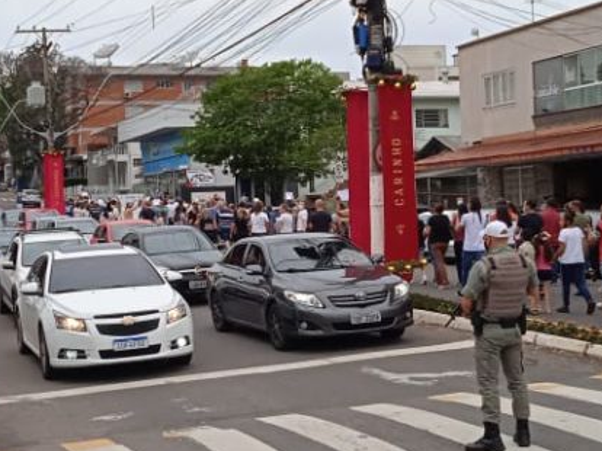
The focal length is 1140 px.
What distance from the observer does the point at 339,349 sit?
50.3ft

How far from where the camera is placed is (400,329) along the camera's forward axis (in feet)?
50.6

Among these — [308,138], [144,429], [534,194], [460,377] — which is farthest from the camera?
[308,138]

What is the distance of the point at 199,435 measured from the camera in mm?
10124

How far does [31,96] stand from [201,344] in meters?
44.4

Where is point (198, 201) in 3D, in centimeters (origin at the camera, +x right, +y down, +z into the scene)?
(-459, -109, 5084)

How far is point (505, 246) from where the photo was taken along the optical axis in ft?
29.0

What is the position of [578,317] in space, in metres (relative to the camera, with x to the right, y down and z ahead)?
(4.03, 1.33, 16.79)

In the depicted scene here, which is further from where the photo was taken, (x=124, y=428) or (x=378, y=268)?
(x=378, y=268)

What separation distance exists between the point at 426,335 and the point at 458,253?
5837mm

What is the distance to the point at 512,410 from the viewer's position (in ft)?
33.1

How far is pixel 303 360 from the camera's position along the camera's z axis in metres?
14.5

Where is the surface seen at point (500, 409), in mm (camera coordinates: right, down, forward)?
(1698, 1558, 9838)

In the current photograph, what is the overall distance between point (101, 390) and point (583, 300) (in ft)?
28.8

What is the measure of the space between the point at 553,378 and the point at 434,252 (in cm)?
921

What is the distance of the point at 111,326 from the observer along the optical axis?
44.1 ft

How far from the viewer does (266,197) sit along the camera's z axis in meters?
48.5

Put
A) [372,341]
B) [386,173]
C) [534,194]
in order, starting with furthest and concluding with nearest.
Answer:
[534,194]
[386,173]
[372,341]

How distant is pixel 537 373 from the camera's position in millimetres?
12826

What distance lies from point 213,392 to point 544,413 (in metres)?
3.85

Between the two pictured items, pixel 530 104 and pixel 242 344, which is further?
pixel 530 104

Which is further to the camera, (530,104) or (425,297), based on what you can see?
(530,104)

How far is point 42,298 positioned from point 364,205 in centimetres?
873
